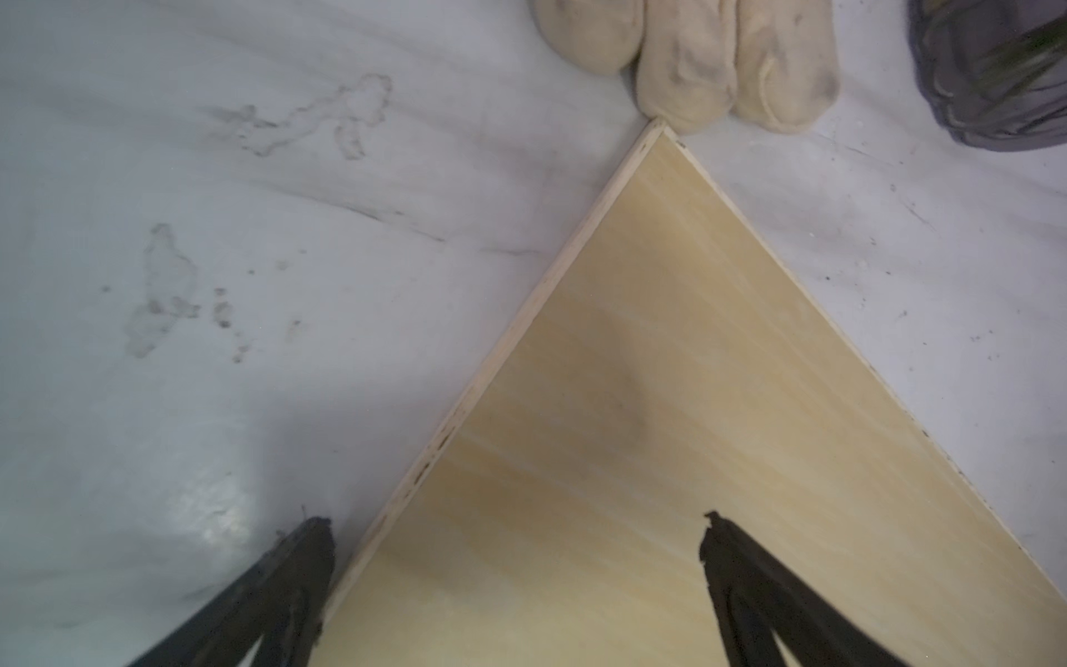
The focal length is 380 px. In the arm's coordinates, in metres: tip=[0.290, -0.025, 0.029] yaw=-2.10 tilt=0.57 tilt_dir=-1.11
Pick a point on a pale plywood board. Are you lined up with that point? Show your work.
Pale plywood board: pixel (679, 394)
Going straight down, the gripper lands at: (508, 511)
Gap right in the image: about 0.060 m
Gap up in the image: about 0.030 m
Image right, in the arm's axes = (cos(yaw), sin(yaw)) = (cos(-2.10), sin(-2.10)) = (-0.505, -0.863)
Image up, in the arm's axes = (-sin(yaw), cos(yaw)) = (0.863, -0.505)
Move = gap right * image right + gap up * image up = 0.060 * (-0.505, -0.863) + 0.030 * (0.863, -0.505) = (-0.004, -0.067) m
Goal = tip + move = (0.290, -0.025) + (-0.004, -0.067) = (0.286, -0.092) m
Length of the move = sqrt((-0.004)^2 + (-0.067)^2) = 0.067 m
Lined up (within 0.02 m)? 0.067 >= 0.02, so no
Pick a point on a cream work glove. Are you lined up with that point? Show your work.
Cream work glove: pixel (746, 56)
Going straight down, the gripper lands at: (508, 511)
Gap right in the image: about 0.074 m
Gap up in the image: about 0.131 m
Image right, in the arm's axes = (cos(yaw), sin(yaw)) = (cos(-2.10), sin(-2.10)) = (-0.505, -0.863)
Image up, in the arm's axes = (-sin(yaw), cos(yaw)) = (0.863, -0.505)
Move = gap right * image right + gap up * image up = 0.074 * (-0.505, -0.863) + 0.131 * (0.863, -0.505) = (0.076, -0.130) m
Goal = tip + move = (0.290, -0.025) + (0.076, -0.130) = (0.366, -0.155) m
Length of the move = sqrt(0.076^2 + (-0.130)^2) = 0.151 m
Lined up (within 0.02 m)? 0.151 >= 0.02, so no
